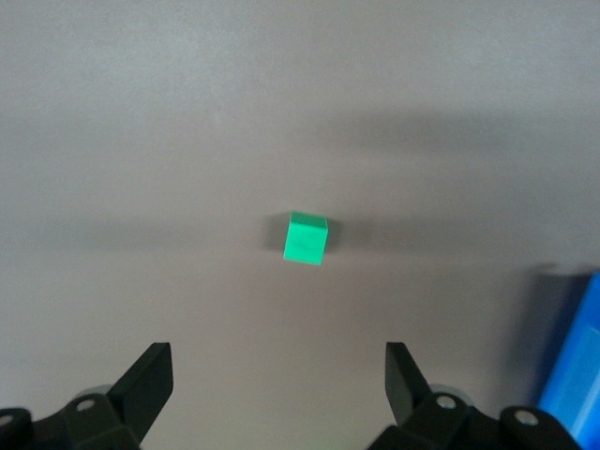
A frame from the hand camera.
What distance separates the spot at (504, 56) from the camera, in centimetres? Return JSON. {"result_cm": 31.5}
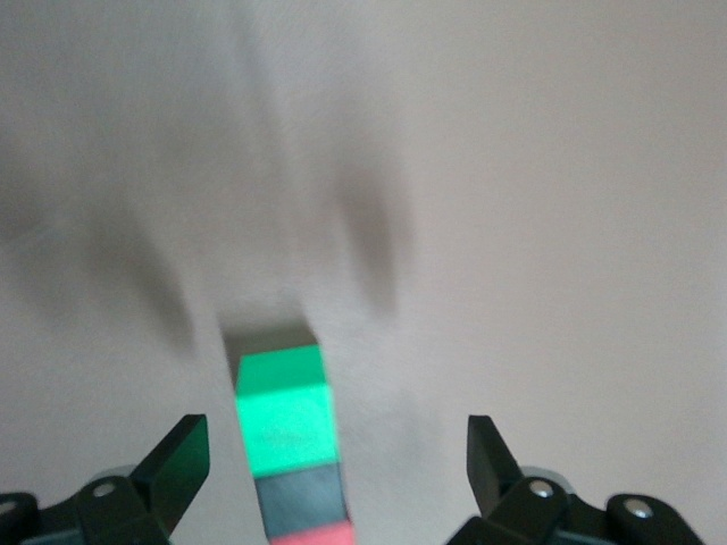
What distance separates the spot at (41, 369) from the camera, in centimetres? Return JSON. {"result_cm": 17.8}
